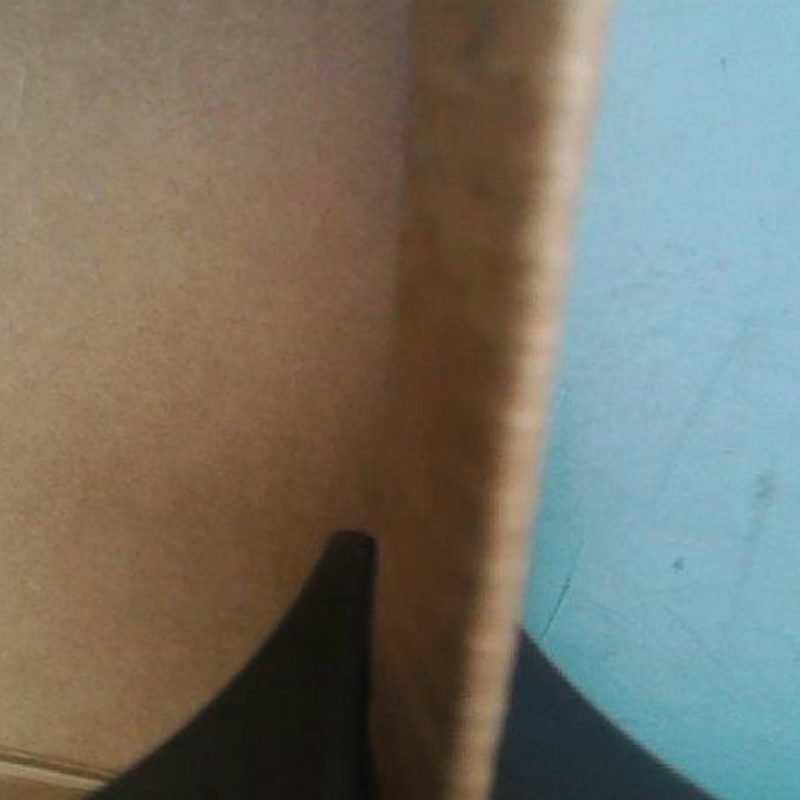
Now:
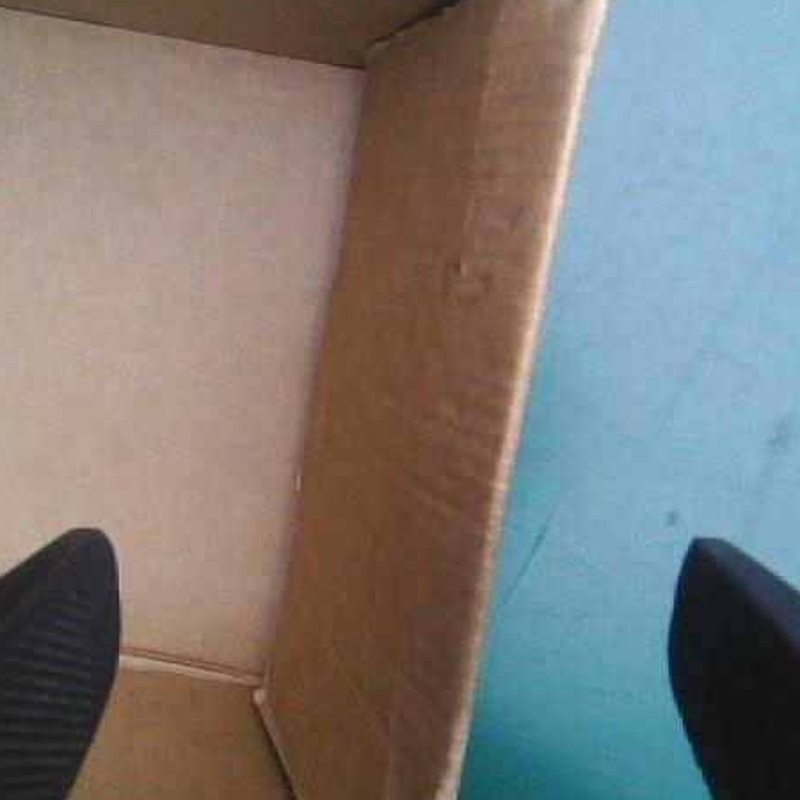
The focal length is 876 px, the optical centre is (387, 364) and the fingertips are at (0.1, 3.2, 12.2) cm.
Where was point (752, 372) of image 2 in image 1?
[733, 436]
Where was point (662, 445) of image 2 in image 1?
[663, 501]
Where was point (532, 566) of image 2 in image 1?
[560, 612]
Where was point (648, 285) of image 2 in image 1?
[638, 369]
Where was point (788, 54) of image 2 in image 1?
[736, 180]
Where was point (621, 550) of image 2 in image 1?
[636, 595]
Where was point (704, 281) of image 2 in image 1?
[685, 363]
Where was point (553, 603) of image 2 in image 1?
[582, 645]
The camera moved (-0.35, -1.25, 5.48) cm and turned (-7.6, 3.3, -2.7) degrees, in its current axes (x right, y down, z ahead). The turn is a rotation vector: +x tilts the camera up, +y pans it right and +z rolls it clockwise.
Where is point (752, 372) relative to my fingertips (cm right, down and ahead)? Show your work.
Same point in image 1: (733, 436)
Lens distortion: small
With the camera's turn undone = (733, 436) rotated by (7.6, -3.3, 2.7) degrees = (674, 334)
Disparity in x = 674 - 752 = -78 px
Pixels from centre = 674 - 387 = 287 px
Depth = (focal length * move right - pixels from centre * move ahead) / disparity = (876 * (-0.35) - 287 * 5.48) / (-78) = (-306.6 - 1572.76) / (-78) = -1879.36 / (-78) = 24.1 cm
Right of the camera = (x - centre x) * depth / focal length = (752 - 387) * 24.1 / 876 = 10.0 cm
Down from the camera = (y - centre y) * depth / focal length = (372 - 364) * 24.1 / 876 = 0.2 cm
From the fingertips = (right, down, depth) - fingertips = (10.0, 0.2, 24.1) - (0.1, 3.2, 12.2) = (9.9, -3.0, 11.9) cm
Between the fingers? no
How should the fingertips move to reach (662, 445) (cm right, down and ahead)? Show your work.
Same point in image 1: (663, 501)
Lens distortion: small
With the camera's turn undone = (663, 501) rotated by (7.6, -3.3, 2.7) degrees = (602, 394)
Disparity in x = 602 - 662 = -60 px
Pixels from centre = 602 - 387 = 215 px
Depth = (focal length * move right - pixels from centre * move ahead) / disparity = (876 * (-0.35) - 215 * 5.48) / (-60) = (-306.6 - 1178.2) / (-60) = -1484.8 / (-60) = 24.7 cm
Right of the camera = (x - centre x) * depth / focal length = (662 - 387) * 24.7 / 876 = 7.8 cm
Down from the camera = (y - centre y) * depth / focal length = (445 - 364) * 24.7 / 876 = 2.3 cm
From the fingertips = (right, down, depth) - fingertips = (7.8, 2.3, 24.7) - (0.1, 3.2, 12.2) = (7.7, -0.9, 12.5) cm
Between the fingers? no
